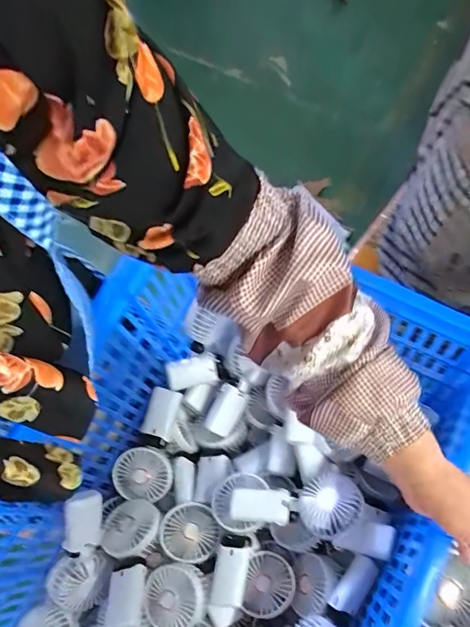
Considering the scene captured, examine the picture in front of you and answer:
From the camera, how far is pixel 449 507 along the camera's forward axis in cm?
27.2

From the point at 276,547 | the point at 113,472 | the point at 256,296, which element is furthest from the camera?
the point at 113,472

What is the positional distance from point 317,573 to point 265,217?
1.587 feet

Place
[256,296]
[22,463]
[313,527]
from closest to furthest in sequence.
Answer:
[22,463], [256,296], [313,527]

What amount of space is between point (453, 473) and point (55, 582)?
55.5cm

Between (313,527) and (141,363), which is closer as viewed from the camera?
(313,527)

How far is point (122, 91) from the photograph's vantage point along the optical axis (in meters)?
0.235

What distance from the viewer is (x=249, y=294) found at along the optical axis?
30.1cm

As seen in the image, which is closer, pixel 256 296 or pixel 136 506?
pixel 256 296

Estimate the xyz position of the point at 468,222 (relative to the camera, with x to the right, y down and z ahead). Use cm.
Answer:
(31.6, -11.6, 55.9)

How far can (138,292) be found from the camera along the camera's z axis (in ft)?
1.826

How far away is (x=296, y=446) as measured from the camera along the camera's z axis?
56.9 centimetres

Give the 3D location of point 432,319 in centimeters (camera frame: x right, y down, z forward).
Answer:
(22.9, 0.8, 45.8)

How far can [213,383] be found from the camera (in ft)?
2.268

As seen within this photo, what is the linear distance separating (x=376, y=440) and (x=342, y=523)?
0.811 ft

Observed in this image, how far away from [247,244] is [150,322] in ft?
1.084

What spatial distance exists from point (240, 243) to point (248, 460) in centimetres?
45.7

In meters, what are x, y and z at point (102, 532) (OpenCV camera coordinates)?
(-0.191, 0.320, 0.577)

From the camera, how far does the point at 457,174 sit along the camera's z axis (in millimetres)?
563

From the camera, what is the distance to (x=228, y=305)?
311 millimetres

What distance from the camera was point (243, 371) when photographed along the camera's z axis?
26.02 inches

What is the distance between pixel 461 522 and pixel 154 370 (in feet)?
1.599

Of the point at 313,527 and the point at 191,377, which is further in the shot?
the point at 191,377
